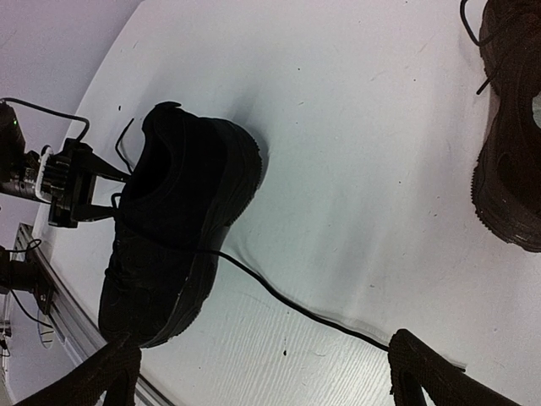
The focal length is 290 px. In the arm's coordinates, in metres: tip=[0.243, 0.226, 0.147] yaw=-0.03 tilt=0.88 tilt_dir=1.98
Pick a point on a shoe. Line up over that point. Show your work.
Shoe: at (194, 181)
Going straight down, the gripper lands at: (350, 315)
Error right in the picture ≈ -0.105 m
Error up in the picture ≈ 0.110 m
Picture right, in the arm's axes = (cos(yaw), sin(yaw)) = (cos(-0.03), sin(-0.03)) = (1.000, -0.030)
Picture up, in the arm's axes = (-sin(yaw), cos(yaw)) = (0.030, 1.000)
Move = error right × picture right + error up × picture up = -0.105 × (1.000, -0.030) + 0.110 × (0.030, 1.000) = (-0.102, 0.113) m
New position = tip + move = (0.243, 0.226) + (-0.102, 0.113) = (0.141, 0.339) m
Length of the move = √((-0.102)² + 0.113²) = 0.152 m
Lined up already (within 0.02 m)? 0.152 ≥ 0.02, so no
